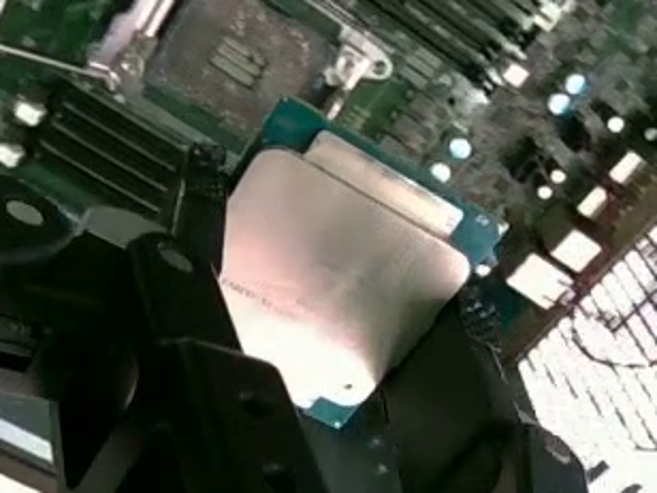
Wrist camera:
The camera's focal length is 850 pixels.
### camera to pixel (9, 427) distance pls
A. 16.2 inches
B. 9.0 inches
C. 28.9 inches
B

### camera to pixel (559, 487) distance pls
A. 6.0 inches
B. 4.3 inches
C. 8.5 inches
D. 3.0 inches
B

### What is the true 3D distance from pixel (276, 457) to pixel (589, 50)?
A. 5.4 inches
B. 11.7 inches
B

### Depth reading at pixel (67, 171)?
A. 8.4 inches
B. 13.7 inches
B

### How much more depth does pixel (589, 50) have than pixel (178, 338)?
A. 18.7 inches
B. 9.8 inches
B

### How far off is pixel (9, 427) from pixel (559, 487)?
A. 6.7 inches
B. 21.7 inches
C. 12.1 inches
A

